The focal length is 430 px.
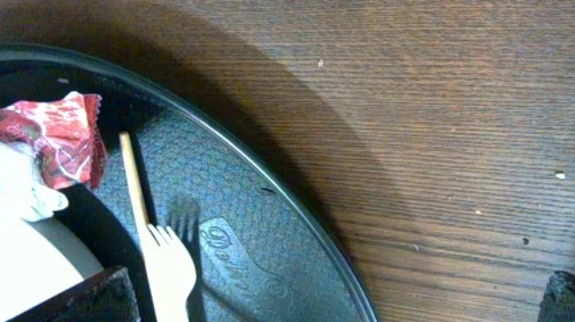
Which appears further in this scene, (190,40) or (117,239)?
(117,239)

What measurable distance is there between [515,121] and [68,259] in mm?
263

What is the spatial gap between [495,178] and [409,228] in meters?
0.05

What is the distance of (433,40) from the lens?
0.527 feet

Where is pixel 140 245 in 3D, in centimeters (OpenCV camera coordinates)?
(-8.6, 5.0, 27.2)

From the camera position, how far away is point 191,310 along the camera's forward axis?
11.00 inches

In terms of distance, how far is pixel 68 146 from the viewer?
0.23m

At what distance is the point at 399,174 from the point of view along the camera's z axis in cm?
19.0

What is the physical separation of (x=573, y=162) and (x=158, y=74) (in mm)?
191

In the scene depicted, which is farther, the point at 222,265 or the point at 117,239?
the point at 117,239

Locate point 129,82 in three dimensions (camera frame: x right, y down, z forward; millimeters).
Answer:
(-72, -36, 205)

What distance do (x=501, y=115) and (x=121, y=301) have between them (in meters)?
0.14

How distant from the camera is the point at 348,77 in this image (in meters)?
0.18

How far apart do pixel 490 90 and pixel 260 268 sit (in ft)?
0.49

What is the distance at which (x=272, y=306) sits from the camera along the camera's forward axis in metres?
0.25

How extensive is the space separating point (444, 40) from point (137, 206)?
188 mm

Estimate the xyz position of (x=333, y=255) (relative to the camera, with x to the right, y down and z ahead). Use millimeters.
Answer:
(22, 44, 203)

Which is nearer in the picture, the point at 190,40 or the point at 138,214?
the point at 190,40

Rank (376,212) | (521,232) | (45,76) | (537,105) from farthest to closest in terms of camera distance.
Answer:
(45,76)
(376,212)
(521,232)
(537,105)

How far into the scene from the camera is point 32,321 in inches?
2.90

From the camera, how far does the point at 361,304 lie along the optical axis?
20.7 cm

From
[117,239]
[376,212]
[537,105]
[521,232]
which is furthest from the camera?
[117,239]

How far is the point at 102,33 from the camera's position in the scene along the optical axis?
224mm
